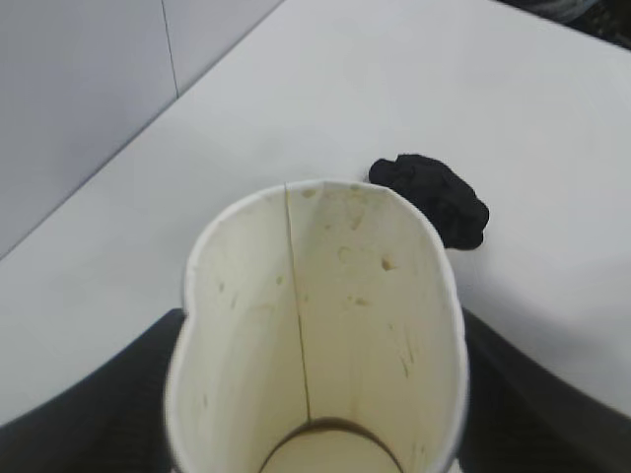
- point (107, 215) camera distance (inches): 17.9
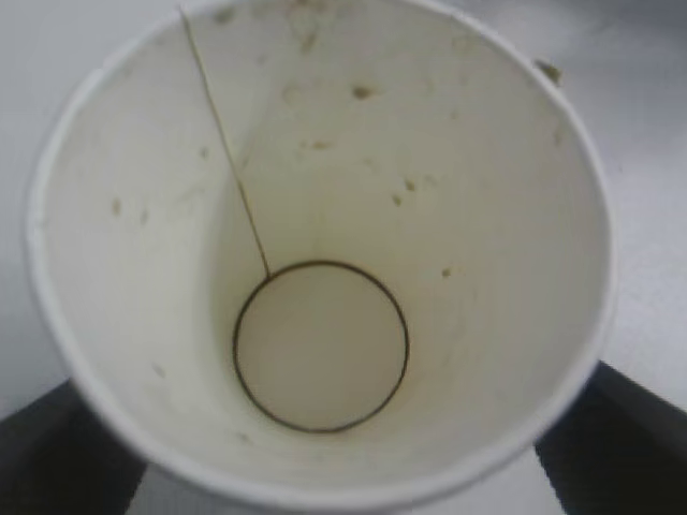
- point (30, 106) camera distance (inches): 10.1
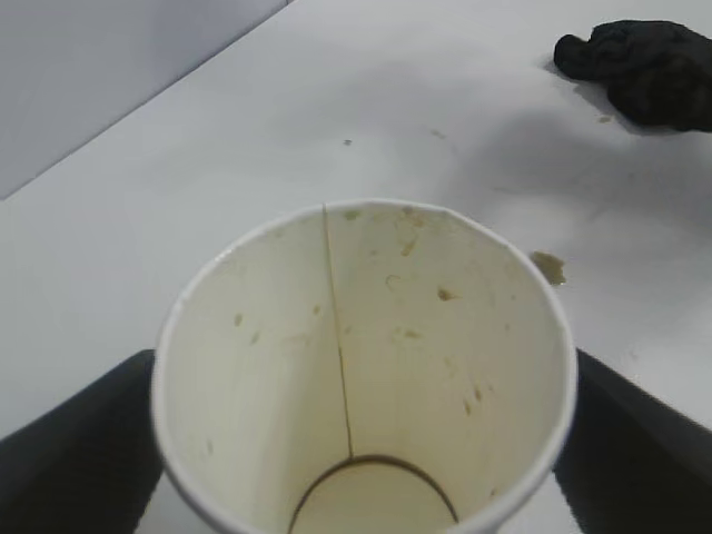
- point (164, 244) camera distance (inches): 12.4
